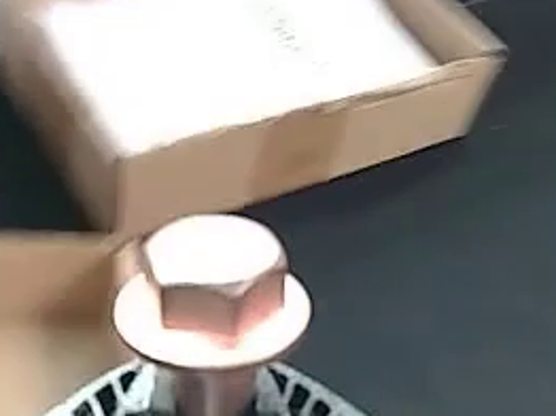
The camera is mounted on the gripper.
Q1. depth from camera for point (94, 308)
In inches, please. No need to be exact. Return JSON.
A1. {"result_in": 15}

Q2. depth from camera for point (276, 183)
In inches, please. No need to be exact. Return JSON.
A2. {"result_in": 17}

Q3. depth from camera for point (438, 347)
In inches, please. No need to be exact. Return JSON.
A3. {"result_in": 15}

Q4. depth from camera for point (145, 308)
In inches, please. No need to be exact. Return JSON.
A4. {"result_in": 5}

